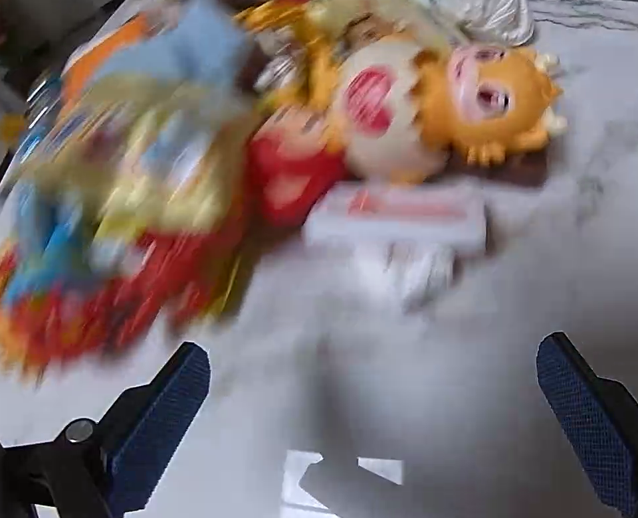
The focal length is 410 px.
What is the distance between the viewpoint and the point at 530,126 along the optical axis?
13.2cm

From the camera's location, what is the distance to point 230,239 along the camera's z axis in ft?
0.56

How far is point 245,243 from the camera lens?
201 millimetres

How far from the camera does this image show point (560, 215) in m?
0.15

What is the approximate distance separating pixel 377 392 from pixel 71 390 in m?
0.18

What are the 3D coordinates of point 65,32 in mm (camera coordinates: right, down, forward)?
(-2660, -2171, 3072)

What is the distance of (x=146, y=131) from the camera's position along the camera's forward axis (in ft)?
0.46

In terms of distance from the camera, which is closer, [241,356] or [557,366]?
[557,366]

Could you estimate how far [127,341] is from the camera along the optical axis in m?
0.19

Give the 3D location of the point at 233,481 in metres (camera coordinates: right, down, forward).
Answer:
(-0.038, 0.093, 0.151)

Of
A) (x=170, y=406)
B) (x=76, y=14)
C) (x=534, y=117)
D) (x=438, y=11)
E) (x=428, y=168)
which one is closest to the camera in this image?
(x=170, y=406)

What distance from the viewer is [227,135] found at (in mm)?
156

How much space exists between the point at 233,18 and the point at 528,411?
23.2 cm

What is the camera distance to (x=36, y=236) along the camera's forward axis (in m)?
0.19

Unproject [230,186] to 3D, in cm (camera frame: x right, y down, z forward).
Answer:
(-3.3, -2.6, 15.0)

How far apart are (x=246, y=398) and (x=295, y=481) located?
0.04m

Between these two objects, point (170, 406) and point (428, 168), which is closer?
point (170, 406)

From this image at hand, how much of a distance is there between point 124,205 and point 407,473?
14.2 centimetres

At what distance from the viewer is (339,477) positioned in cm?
13.9

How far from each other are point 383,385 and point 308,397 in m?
0.03

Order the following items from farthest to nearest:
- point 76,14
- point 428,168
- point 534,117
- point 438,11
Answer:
1. point 76,14
2. point 438,11
3. point 428,168
4. point 534,117

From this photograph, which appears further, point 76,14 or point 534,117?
point 76,14

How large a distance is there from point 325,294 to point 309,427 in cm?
5.7
